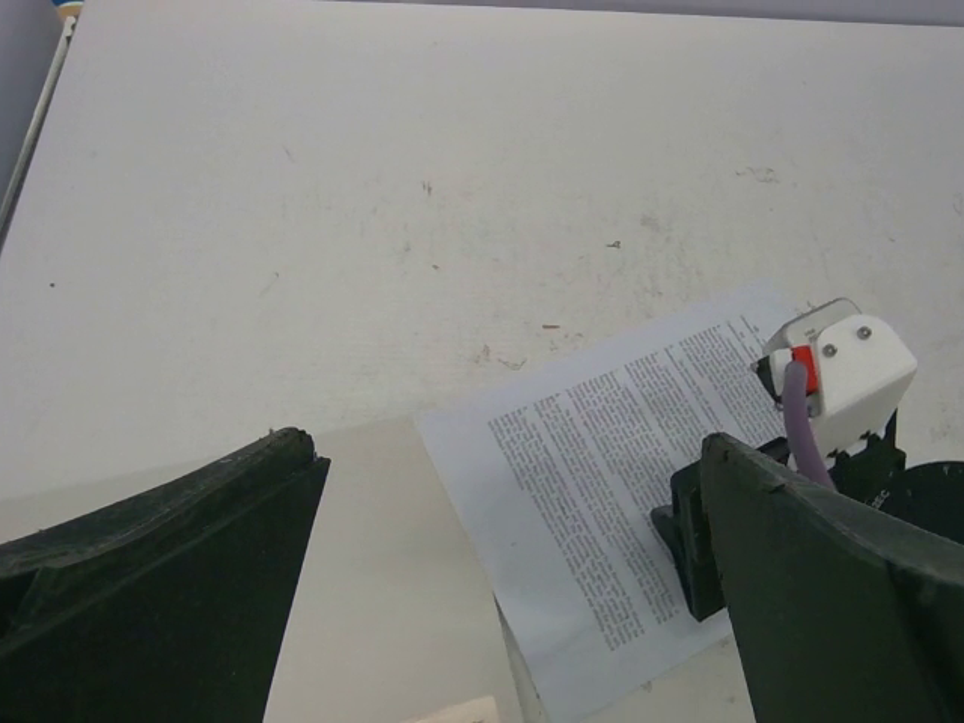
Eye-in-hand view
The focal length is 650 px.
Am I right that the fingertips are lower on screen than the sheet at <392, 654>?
No
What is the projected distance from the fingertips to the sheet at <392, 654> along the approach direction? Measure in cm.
2.7 cm
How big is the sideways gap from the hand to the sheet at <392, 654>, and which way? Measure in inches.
Left by 2.9 in
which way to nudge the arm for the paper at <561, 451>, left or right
Right
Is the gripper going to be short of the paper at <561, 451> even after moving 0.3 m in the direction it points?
No
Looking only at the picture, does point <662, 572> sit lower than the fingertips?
Yes
